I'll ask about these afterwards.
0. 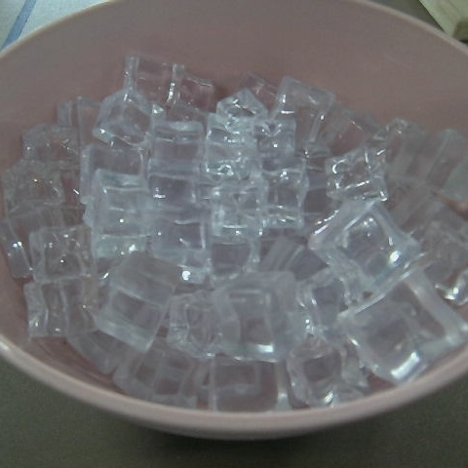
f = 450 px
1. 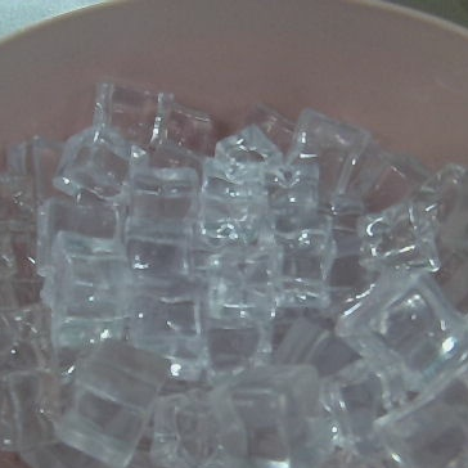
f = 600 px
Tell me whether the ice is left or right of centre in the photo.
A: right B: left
B
